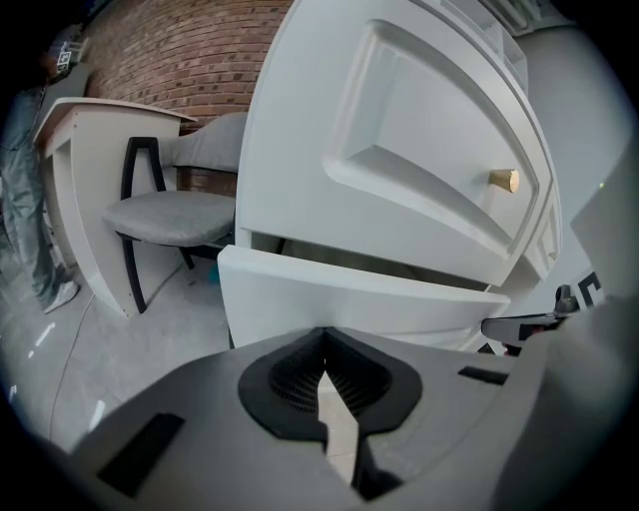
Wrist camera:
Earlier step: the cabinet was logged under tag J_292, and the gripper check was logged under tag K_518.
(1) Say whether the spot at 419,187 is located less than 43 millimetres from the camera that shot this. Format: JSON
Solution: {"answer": false}
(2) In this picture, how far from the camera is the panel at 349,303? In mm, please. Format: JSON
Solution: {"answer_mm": 104}
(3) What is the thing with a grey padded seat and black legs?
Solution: A chair
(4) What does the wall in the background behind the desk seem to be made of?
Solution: Brick
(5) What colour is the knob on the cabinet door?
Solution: The knob is gold.
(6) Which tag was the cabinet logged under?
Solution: The cabinet was logged under tag J_292.
